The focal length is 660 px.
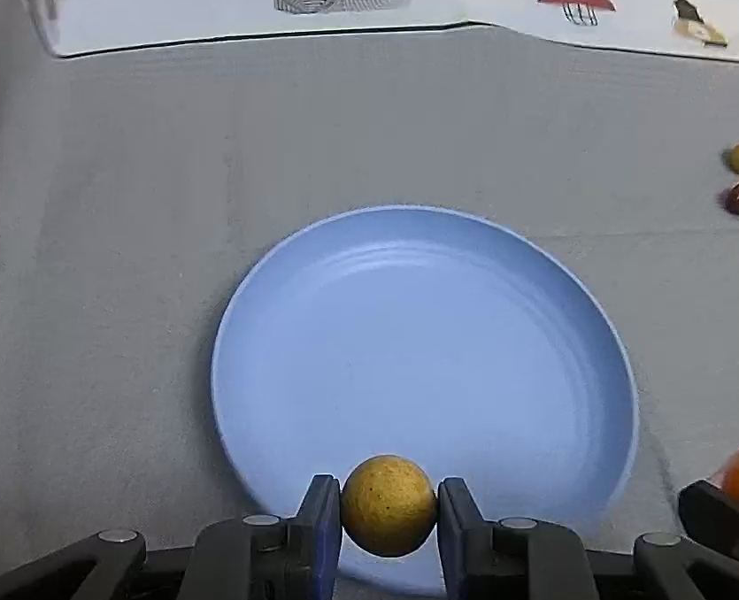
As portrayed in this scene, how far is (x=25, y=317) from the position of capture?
0.309m

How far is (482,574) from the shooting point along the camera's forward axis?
3.72 inches

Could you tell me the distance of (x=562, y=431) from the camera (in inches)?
11.90

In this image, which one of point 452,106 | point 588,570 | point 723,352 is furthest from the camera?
point 452,106

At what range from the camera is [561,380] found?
31.7 cm

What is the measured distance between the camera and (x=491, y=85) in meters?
0.460

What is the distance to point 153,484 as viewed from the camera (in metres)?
0.272

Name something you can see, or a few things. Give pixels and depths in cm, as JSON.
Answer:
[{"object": "blue plate", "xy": [421, 355], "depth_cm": 32.0}, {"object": "small yellow-brown round fruit", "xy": [390, 507], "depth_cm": 12.8}]

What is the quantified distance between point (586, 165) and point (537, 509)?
248 mm

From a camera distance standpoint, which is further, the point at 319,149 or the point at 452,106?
the point at 452,106

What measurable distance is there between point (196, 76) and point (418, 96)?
15.5 centimetres

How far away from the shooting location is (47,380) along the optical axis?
0.956 feet

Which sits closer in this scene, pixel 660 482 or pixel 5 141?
pixel 660 482

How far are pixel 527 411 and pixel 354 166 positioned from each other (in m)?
0.182

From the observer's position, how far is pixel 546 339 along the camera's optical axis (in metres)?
0.329

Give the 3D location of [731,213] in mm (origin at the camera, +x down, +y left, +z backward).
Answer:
(-65, -259, -421)

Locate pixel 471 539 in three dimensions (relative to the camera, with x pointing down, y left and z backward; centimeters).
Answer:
(4.0, -1.7, -10.5)

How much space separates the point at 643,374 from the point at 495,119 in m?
0.206
